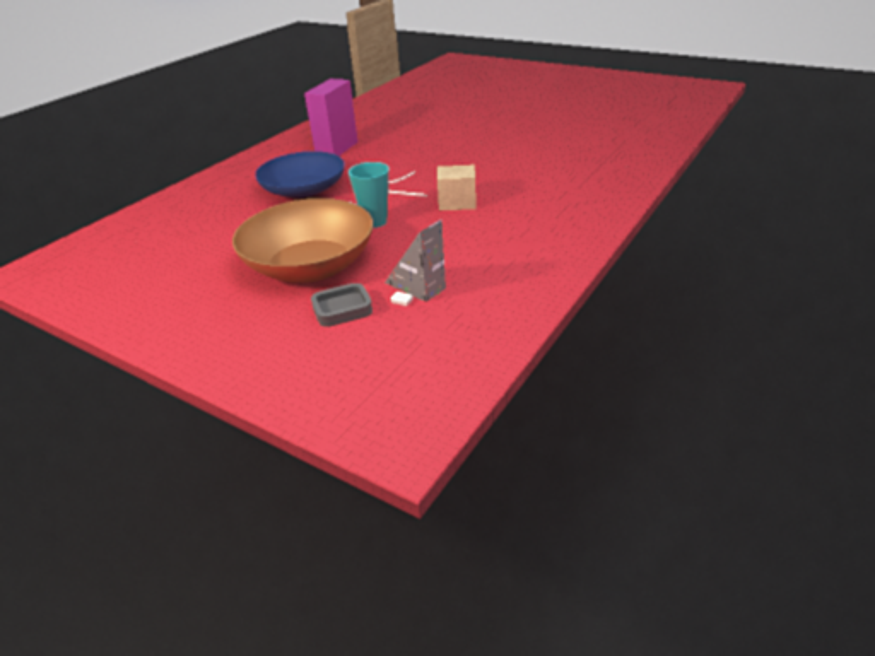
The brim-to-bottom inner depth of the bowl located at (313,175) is 4.3 cm.
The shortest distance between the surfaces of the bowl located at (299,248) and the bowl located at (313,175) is 10.9 cm.
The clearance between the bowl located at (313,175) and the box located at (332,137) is 7.5 cm.
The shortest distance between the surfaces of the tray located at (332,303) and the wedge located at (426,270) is 5.0 cm.
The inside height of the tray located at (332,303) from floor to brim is 1.3 cm.
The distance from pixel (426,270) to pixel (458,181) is 33.7 cm.
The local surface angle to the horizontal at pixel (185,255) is 0 deg.
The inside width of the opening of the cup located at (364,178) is 7.3 cm.
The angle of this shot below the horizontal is 37 deg.
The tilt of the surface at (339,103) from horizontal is 90 deg.
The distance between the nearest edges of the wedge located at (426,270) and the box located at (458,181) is 24.1 cm.
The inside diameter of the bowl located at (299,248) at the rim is 24.9 cm.
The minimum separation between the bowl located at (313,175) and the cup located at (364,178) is 12.3 cm.
